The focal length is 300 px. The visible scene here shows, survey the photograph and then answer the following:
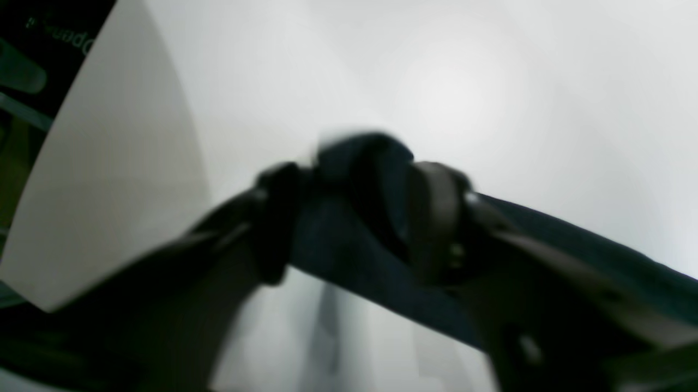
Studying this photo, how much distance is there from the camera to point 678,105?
0.178 metres

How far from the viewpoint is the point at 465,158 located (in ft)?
0.569

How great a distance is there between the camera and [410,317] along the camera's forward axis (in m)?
0.162

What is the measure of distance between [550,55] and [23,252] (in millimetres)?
330

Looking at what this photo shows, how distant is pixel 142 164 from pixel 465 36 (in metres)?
0.206

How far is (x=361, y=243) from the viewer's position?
15.7cm

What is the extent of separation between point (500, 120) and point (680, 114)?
0.114 metres

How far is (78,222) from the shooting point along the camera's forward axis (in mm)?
167

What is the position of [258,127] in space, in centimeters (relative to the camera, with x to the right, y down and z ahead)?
(-5.6, -4.2, 17.3)

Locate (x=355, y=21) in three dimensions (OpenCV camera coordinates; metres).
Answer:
(0.000, -0.108, 0.179)

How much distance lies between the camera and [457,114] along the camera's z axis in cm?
17.5

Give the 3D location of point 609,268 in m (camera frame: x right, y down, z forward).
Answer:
(0.139, 0.038, 0.160)

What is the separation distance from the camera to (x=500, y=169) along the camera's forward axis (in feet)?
0.569

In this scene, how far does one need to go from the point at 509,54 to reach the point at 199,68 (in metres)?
0.187

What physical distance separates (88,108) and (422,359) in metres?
0.243

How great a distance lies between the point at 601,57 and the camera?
0.587 ft

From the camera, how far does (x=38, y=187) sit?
6.64 inches

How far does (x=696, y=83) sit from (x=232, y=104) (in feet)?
0.934
